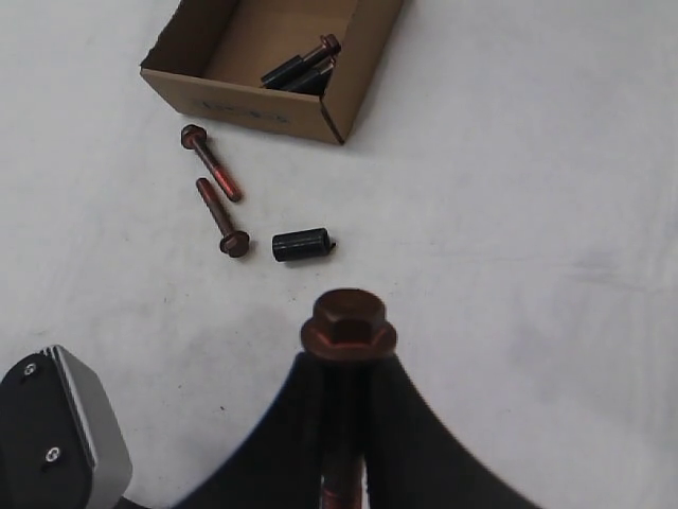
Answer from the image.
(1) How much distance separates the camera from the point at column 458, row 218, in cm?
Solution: ~32 centimetres
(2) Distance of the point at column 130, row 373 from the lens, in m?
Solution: ~0.34 metres
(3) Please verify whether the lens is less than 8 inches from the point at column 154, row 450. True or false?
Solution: false
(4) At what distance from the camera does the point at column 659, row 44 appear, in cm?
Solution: ~33 centimetres
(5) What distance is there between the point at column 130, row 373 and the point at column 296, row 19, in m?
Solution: ~0.29 metres
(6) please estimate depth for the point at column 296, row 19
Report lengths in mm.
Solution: ~416 millimetres
